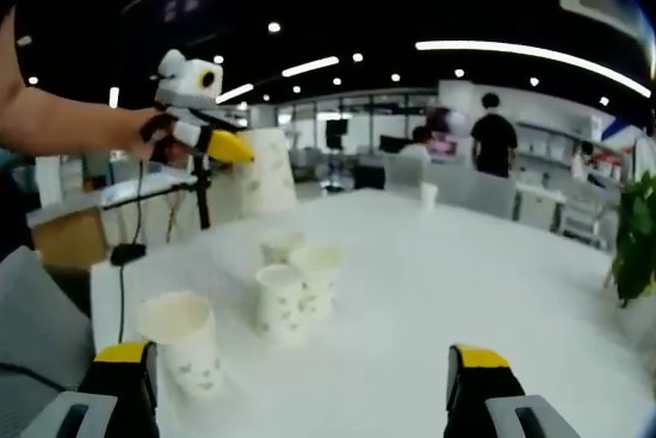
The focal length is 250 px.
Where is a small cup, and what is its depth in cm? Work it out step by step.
Pixel: (317, 261)
Endpoints: (316, 245), (316, 319)
Apparent size = 319 - 245 = 74 px
True size: about 10.2 cm
Depth = focal length * true size / apparent size = 250 * 10.2 / 74 = 34.5 cm
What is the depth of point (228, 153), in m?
0.231
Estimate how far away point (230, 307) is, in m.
0.359
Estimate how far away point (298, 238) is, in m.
0.399
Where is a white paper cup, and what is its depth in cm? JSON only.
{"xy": [428, 190], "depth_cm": 86.0}
